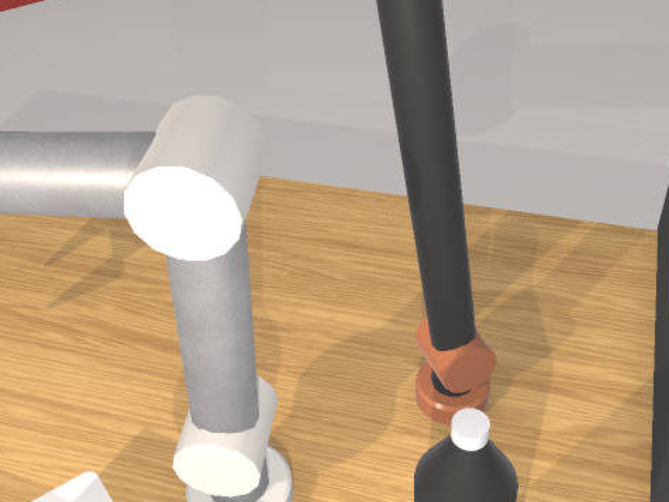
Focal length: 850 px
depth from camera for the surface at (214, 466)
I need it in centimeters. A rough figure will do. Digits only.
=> 86
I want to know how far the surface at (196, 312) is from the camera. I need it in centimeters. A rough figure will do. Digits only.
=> 73
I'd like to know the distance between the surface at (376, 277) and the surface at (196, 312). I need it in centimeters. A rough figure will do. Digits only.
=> 56
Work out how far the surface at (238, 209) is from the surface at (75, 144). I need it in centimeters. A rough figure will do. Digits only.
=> 15
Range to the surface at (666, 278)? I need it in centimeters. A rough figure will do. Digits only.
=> 111
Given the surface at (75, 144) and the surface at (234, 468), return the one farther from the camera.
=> surface at (234, 468)
